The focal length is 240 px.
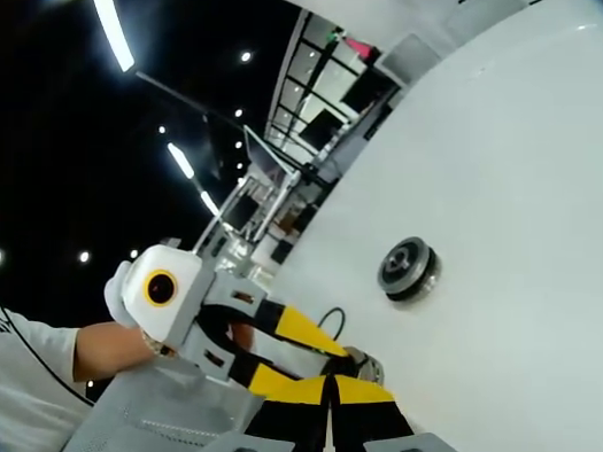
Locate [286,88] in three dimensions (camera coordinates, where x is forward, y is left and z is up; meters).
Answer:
(3.988, 0.337, 2.547)

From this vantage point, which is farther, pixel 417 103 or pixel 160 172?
pixel 160 172

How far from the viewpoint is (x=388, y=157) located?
417 millimetres

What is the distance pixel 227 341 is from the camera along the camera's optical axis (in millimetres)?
173

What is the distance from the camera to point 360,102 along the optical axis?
10.253 feet

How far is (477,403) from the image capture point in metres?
0.058

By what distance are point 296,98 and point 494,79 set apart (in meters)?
4.458

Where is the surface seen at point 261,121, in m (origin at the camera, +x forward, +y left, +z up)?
(4.587, 0.850, 2.145)

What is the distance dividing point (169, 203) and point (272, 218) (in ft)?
12.855

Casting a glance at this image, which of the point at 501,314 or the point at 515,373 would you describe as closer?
the point at 515,373

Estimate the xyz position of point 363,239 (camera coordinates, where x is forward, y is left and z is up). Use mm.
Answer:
(278, -72, -15)

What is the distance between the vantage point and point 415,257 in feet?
0.442

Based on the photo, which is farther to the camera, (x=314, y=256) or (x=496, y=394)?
(x=314, y=256)

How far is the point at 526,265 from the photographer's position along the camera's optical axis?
0.254 feet

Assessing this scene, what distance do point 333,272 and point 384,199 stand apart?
11.6cm

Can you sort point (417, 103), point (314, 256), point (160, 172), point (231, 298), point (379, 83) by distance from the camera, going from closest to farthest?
point (231, 298)
point (314, 256)
point (417, 103)
point (379, 83)
point (160, 172)

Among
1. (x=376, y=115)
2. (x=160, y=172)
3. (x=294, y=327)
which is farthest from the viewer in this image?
(x=160, y=172)

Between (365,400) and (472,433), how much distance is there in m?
0.049

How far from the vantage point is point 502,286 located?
0.085 metres

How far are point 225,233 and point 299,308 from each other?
5492 millimetres

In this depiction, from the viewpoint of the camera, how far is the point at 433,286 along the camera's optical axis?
0.130 m

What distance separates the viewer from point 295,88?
12.790ft

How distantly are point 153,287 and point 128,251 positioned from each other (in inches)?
177.08
